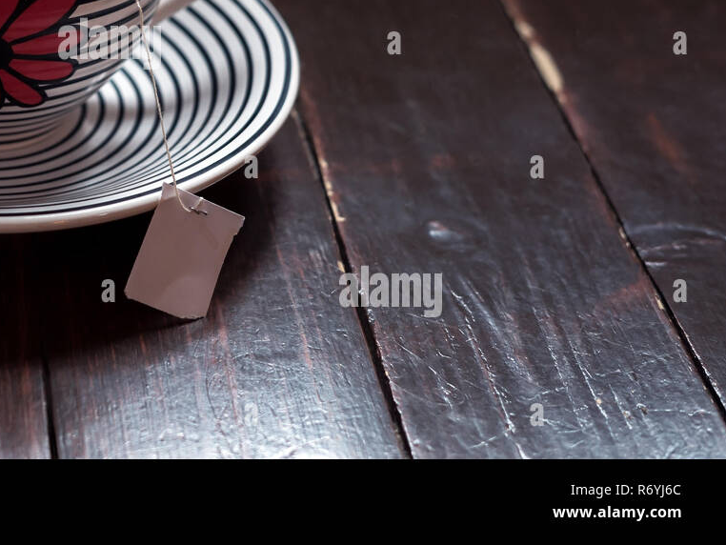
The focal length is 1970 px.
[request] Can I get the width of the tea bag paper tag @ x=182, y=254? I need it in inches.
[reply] 0.7
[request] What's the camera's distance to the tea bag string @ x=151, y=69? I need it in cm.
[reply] 44.3
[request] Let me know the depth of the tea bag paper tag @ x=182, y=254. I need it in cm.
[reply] 43.4
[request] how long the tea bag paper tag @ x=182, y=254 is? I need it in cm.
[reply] 2.6
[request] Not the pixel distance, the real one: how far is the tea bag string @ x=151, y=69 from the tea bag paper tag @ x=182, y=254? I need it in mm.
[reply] 43
